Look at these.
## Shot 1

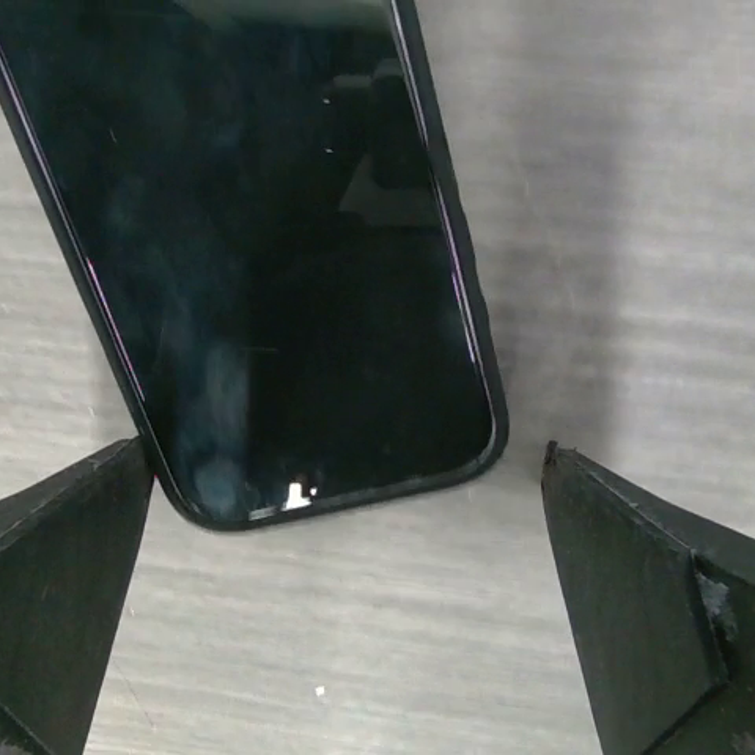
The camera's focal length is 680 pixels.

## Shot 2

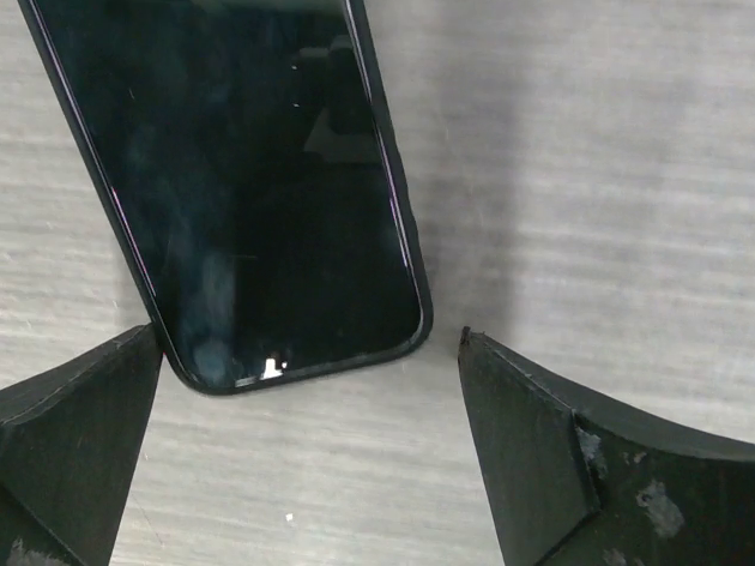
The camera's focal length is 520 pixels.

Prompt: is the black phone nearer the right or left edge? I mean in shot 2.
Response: left

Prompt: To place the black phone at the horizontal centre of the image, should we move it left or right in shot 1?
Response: right

